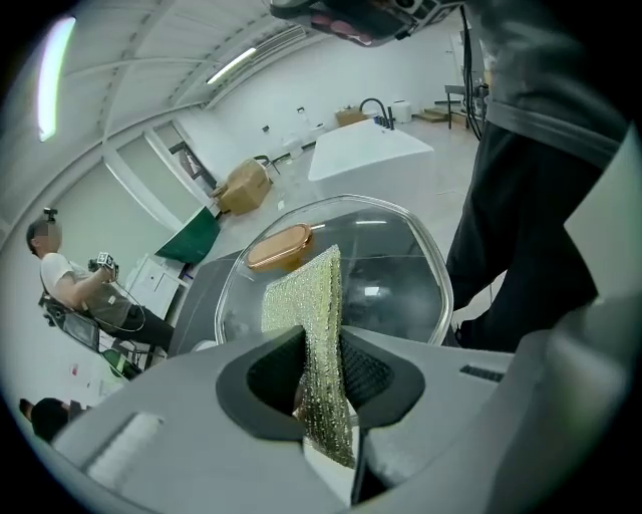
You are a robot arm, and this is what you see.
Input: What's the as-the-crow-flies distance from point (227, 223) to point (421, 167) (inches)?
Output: about 122.9 in
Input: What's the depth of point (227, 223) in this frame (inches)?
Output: about 106.1 in
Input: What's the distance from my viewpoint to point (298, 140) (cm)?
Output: about 366.9 cm
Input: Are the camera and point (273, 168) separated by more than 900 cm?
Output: no
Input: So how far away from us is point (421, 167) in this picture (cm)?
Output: about 70.7 cm
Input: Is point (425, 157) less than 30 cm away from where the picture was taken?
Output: no
